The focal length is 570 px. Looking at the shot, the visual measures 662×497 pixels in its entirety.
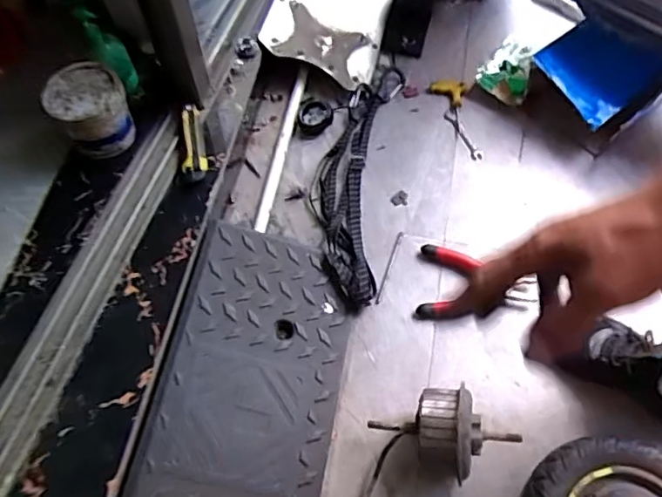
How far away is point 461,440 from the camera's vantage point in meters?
0.73

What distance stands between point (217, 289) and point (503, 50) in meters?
0.74

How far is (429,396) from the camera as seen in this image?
0.78 meters

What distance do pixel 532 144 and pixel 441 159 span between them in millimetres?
176

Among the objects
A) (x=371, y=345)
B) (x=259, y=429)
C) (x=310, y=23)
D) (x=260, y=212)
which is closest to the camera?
(x=259, y=429)

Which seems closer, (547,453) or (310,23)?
(547,453)

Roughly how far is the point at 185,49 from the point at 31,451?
0.72 metres

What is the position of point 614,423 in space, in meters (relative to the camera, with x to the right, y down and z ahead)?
(0.403, 0.248, 0.816)

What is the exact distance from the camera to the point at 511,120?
1.10 m

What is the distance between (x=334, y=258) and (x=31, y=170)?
0.52m

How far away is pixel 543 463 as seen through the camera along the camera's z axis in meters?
0.77

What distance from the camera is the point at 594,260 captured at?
0.34 meters

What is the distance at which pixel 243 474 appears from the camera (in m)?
0.78

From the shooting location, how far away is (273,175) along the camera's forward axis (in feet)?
3.43

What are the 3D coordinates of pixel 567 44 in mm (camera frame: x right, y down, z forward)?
(428, -368, 1039)

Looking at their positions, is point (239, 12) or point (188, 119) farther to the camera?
point (239, 12)

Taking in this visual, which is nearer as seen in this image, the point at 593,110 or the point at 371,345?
the point at 371,345

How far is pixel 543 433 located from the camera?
0.83 m

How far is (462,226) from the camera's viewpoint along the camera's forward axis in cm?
100.1

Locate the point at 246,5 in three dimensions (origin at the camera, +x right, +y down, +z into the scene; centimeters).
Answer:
(-16.4, -47.4, 112.0)

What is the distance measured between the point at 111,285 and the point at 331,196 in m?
0.39

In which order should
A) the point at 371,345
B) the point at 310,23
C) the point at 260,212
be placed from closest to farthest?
1. the point at 371,345
2. the point at 260,212
3. the point at 310,23

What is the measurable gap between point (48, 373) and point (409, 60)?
0.86 m
